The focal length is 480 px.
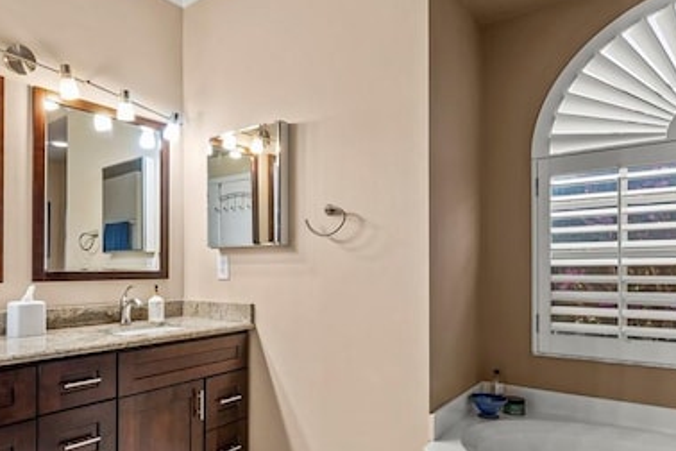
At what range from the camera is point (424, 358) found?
203cm

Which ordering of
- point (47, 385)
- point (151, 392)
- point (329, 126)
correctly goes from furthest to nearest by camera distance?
1. point (329, 126)
2. point (151, 392)
3. point (47, 385)

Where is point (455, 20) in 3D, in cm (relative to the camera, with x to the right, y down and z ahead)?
(52, -94, 239)

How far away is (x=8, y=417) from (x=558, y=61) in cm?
280

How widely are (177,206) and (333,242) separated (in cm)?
111

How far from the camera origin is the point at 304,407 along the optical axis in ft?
7.70

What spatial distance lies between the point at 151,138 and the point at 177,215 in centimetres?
48

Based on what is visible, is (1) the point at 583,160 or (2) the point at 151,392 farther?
(1) the point at 583,160

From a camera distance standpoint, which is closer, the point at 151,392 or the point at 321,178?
the point at 151,392

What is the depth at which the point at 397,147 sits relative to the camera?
2161mm

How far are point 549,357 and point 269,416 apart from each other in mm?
1408

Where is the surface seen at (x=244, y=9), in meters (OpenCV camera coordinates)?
(-0.54, -1.19, 2.69)

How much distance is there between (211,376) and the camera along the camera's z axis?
2331 millimetres

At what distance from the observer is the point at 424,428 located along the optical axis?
2020 mm

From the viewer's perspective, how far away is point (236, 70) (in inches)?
106

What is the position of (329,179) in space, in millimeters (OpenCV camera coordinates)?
(-55, -214, 2344)

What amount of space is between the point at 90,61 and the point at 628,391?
3007mm

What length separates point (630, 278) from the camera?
7.56 ft

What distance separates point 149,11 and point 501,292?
8.20 ft

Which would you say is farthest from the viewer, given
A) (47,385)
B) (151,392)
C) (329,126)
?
(329,126)

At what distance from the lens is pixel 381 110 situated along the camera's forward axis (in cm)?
221

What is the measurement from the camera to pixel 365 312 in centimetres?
220
